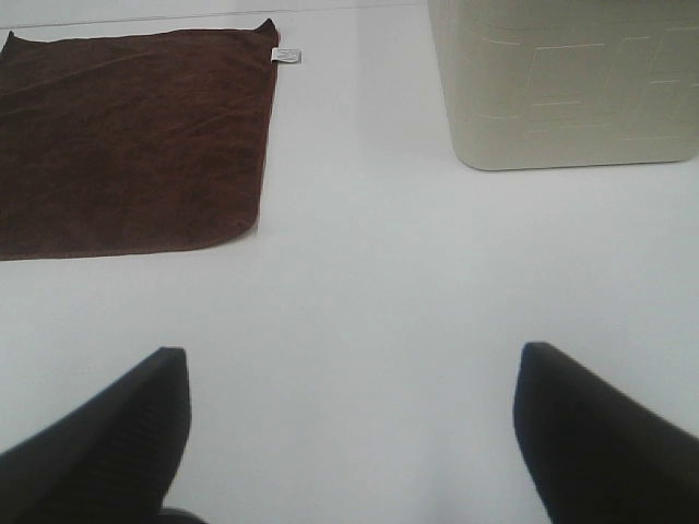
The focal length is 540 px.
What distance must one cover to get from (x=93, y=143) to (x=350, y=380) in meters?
0.347

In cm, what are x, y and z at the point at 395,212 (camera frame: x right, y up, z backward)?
(4.0, 2.7, -46.7)

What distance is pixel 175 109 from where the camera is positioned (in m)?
0.556

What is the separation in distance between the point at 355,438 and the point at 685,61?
35.6 centimetres

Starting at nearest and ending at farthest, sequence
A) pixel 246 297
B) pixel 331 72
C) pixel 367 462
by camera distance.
pixel 367 462 < pixel 246 297 < pixel 331 72

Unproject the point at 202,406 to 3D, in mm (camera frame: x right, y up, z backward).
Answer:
(-96, -107, -360)

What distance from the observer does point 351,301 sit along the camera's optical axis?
1.341 feet

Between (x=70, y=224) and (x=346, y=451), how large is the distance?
302 mm

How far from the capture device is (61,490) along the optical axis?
6.9cm

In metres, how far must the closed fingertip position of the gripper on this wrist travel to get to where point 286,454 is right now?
0.242

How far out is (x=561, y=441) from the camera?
9.9 cm

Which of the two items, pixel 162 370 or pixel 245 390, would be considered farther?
pixel 245 390

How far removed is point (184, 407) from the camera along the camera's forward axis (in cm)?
11.6

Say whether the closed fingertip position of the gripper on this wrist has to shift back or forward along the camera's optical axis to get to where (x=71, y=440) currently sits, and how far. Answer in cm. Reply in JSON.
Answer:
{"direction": "back", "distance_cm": 4.0}

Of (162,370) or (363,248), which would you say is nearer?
(162,370)

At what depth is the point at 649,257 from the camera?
426mm

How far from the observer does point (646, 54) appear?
0.397 m

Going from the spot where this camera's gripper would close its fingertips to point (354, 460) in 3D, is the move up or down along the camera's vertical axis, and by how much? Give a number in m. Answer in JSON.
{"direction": "down", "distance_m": 0.101}

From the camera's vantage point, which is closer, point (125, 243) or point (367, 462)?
point (367, 462)

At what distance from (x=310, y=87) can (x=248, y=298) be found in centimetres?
27.5

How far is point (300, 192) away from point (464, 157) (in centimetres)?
15.1

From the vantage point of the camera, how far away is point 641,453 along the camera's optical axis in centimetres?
7.6

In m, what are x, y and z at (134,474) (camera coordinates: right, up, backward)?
(-0.036, -0.039, -0.093)

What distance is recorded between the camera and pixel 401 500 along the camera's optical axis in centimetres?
31.9

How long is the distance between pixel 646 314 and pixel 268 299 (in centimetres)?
27.4

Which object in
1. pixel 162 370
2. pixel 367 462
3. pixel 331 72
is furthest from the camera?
pixel 331 72

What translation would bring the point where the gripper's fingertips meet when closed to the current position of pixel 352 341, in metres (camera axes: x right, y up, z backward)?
(0.002, -0.038, -0.267)
